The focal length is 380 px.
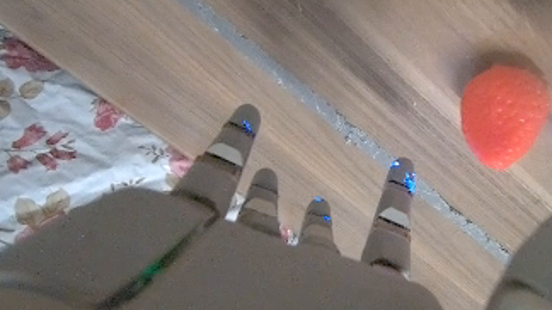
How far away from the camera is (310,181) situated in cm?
37.0

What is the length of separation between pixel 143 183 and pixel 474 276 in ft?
1.23

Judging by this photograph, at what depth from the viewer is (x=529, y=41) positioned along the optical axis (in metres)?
0.15

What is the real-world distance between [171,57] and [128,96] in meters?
0.13

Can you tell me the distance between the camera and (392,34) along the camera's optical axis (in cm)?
19.3

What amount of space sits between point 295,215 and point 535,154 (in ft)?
0.98

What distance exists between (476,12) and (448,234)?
0.20 m

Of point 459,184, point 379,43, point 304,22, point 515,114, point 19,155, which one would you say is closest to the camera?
point 515,114

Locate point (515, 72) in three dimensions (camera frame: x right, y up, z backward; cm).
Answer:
(10.6, 3.4, -15.1)

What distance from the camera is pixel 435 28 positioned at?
175 mm

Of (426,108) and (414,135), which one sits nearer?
(426,108)

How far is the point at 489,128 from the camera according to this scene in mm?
153

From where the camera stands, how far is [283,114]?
1.013 feet

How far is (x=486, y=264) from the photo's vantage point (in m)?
0.31

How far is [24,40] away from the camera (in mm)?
476

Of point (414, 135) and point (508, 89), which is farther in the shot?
point (414, 135)

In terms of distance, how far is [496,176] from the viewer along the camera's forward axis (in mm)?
223

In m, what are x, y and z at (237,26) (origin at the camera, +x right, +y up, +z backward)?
(-0.022, 0.077, -0.260)

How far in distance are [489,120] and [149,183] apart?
0.41m

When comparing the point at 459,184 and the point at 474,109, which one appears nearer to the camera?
the point at 474,109

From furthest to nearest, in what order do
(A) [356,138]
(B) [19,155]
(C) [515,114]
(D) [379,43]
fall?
(B) [19,155], (A) [356,138], (D) [379,43], (C) [515,114]

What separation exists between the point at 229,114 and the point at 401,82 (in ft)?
0.60

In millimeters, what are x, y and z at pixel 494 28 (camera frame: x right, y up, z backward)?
(99, 54, -157)
